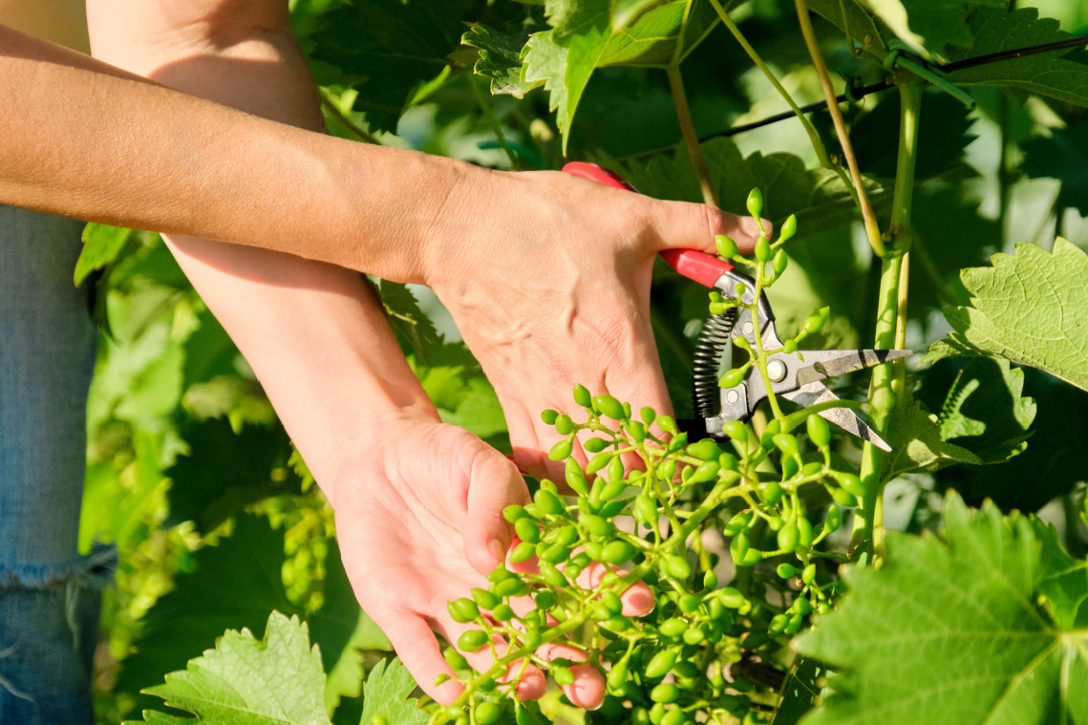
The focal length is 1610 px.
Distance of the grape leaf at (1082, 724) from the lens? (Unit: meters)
roughly 0.562 metres

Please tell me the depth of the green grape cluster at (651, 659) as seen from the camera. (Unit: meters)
roughly 0.635 metres

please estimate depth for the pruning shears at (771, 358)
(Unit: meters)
roughly 0.698 metres

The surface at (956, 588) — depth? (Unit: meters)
roughly 0.557 metres

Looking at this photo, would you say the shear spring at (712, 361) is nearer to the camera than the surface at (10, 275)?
yes

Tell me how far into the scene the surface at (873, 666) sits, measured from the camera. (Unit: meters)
roughly 0.549 metres

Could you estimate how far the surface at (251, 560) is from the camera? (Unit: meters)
roughly 0.990 metres

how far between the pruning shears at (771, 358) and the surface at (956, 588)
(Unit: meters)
roughly 0.176 metres

